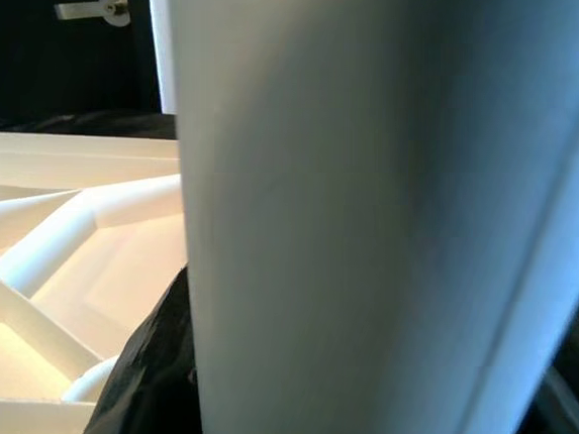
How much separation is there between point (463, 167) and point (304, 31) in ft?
0.074

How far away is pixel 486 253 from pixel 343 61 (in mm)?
28

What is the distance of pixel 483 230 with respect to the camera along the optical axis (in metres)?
0.048

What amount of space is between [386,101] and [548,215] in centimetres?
2.4

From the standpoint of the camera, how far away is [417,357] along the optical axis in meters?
0.054

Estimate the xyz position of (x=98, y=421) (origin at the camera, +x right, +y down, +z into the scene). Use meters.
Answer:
(-0.028, 0.030, 0.059)

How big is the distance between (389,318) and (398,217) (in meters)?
0.014

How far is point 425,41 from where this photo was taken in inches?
1.61

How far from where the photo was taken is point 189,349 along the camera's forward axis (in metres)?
0.063

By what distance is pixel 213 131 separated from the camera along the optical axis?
0.158 feet

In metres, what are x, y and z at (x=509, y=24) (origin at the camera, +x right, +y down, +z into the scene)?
(0.022, -0.019, 0.040)

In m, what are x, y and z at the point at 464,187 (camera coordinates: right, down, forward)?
(0.020, -0.003, 0.046)

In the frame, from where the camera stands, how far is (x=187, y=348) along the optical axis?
0.063 meters

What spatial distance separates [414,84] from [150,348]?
5.3 cm

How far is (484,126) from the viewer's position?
0.044m

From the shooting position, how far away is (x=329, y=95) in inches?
1.71

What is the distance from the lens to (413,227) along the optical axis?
0.156 ft
